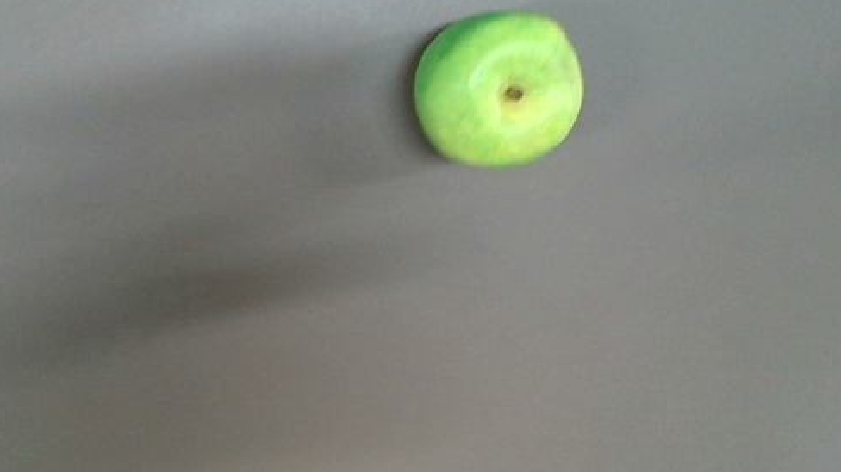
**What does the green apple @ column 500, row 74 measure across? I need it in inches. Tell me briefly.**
To fit around the green apple @ column 500, row 74, the fingers should spread 3.2 in.

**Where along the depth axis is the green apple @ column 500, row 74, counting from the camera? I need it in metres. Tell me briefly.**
In camera coordinates, the green apple @ column 500, row 74 has a depth of 0.320 m.

